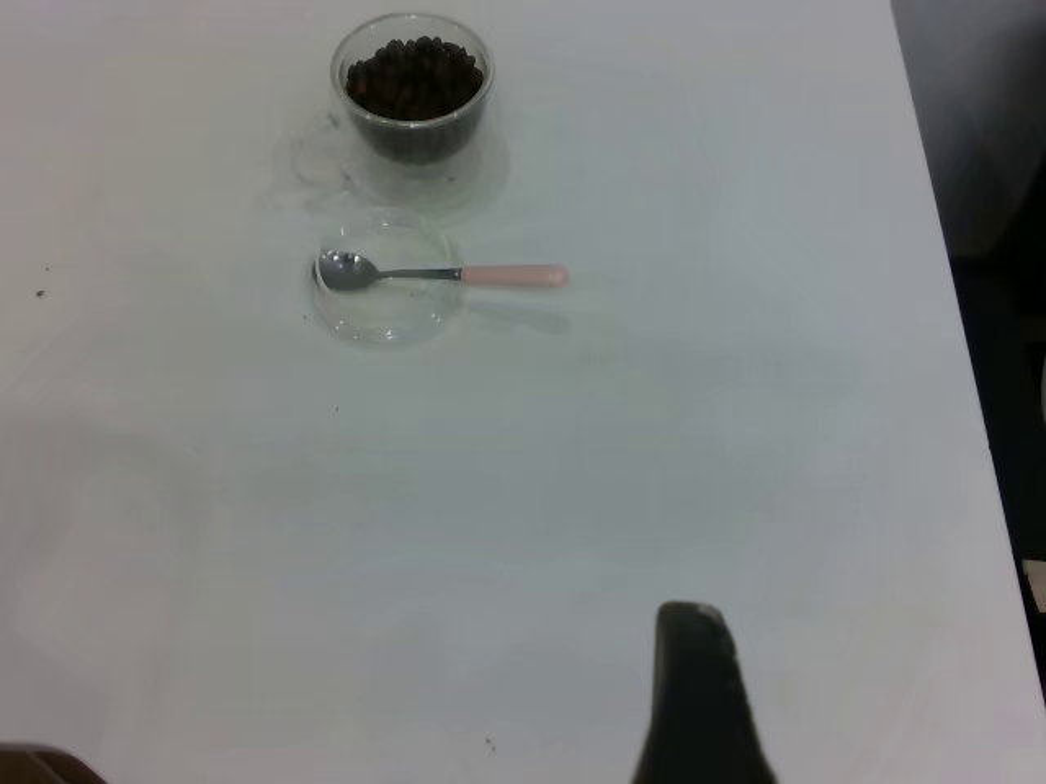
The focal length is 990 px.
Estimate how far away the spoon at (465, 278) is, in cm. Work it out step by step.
Physical span ≈ 13.9 cm
Edge pixels: (314, 269), (564, 285)
Span in the image = √((564 − 314)² + (285 − 269)²) = 251 px
Distance = focal length × physical span / span in the image = 990 × 13.9 / 251 = 54.8 cm
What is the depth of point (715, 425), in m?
0.519
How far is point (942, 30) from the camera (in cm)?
96.0
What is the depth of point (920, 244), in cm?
57.7
